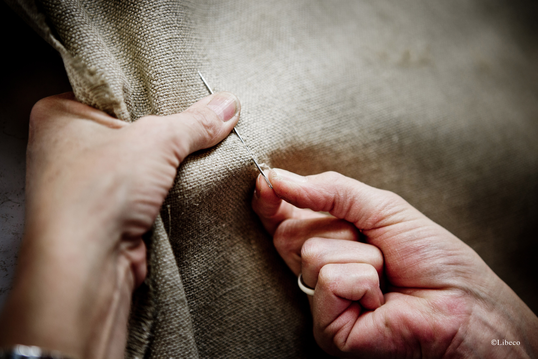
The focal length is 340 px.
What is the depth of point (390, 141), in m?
0.22
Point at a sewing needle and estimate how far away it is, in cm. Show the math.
Pixel: (241, 139)
Endpoints: (199, 71), (272, 188)
Apparent span = sqrt((272 - 199)^2 + (188 - 71)^2) = 138 px
Real span: about 7.0 cm
Distance from the camera = focal length * real span / apparent span = 340 * 7.0 / 138 = 17.2 cm
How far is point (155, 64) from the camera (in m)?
0.17
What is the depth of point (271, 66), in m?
0.20
